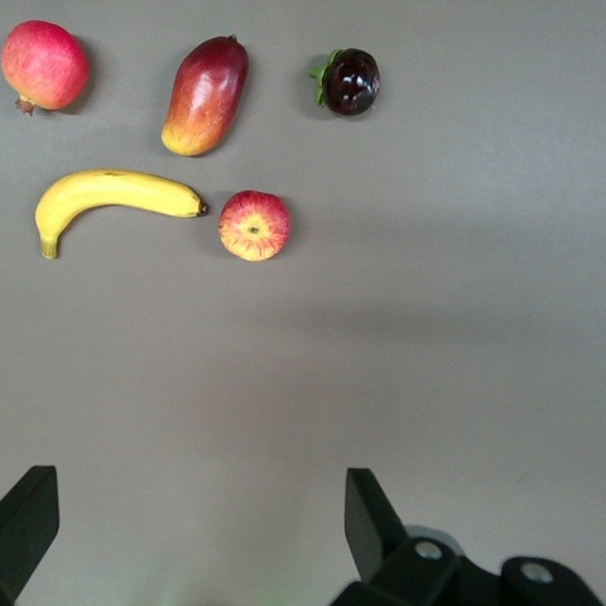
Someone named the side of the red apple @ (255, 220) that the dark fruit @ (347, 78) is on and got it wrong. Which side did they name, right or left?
left
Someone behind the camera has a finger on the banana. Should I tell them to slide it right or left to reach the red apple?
right
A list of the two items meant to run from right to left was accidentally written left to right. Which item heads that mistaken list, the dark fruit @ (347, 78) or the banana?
the banana
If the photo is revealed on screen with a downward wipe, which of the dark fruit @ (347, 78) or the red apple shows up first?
the dark fruit
